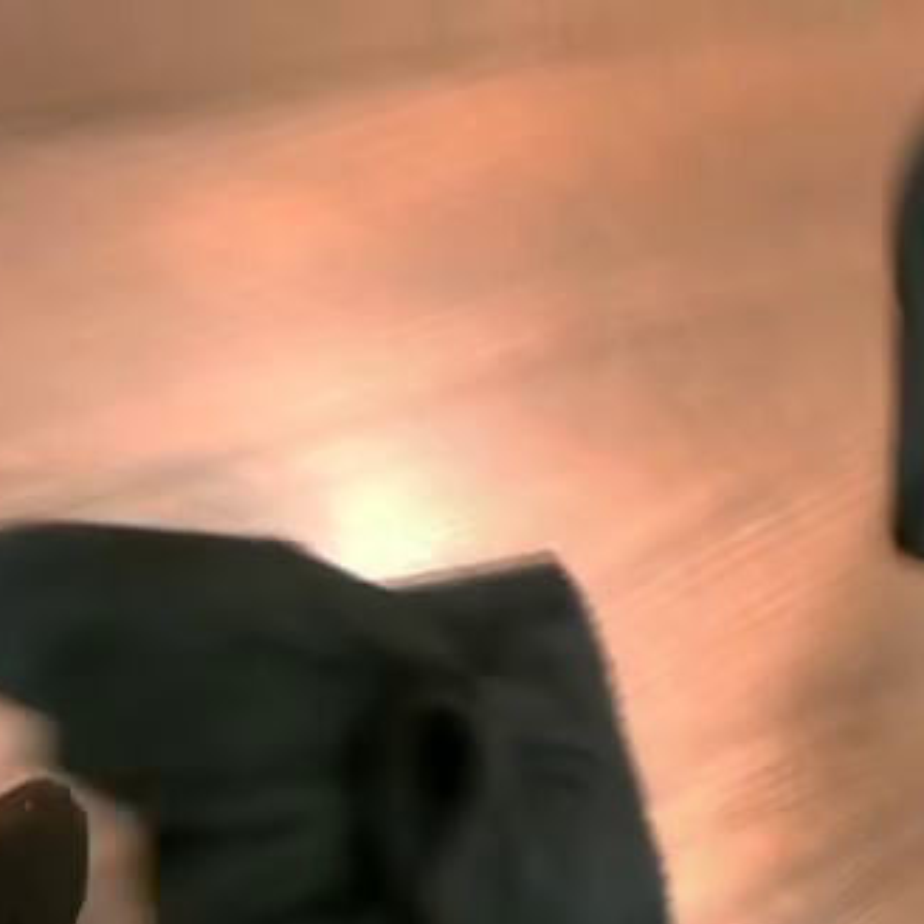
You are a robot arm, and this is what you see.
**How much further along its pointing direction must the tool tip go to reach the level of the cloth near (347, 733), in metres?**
about 0.194 metres

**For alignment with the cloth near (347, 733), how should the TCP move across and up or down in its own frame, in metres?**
0.064 metres to the left; 0.149 metres down

